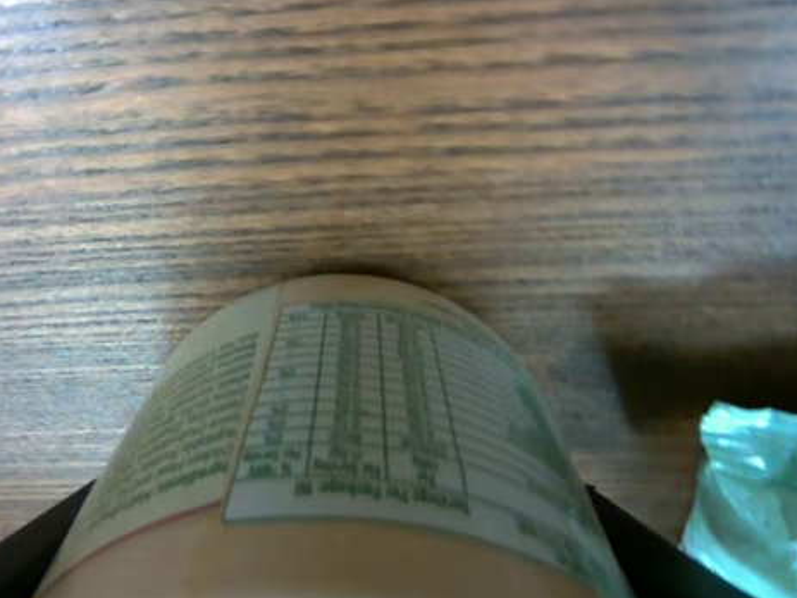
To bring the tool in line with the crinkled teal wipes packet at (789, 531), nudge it right.
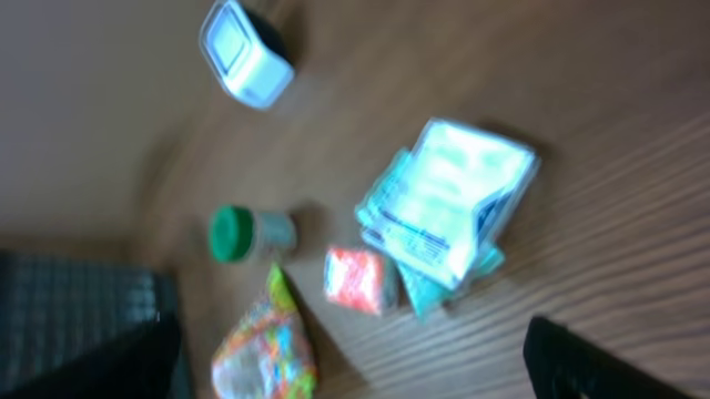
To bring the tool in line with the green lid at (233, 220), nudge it left.
